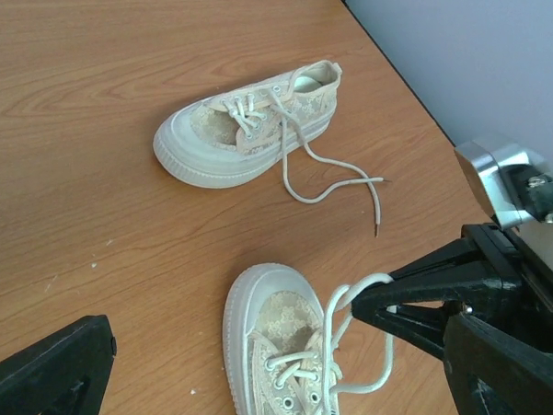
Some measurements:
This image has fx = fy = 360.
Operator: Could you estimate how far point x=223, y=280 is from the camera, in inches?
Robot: Somewhere near 14.1 in.
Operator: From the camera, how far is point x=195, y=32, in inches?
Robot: That's 19.7 in.
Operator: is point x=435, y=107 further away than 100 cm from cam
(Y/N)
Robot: N
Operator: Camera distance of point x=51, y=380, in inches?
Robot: Looks like 2.8 in.
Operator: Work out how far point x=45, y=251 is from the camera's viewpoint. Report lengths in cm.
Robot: Looks like 30.8 cm.
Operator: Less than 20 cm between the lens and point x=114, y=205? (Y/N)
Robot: N
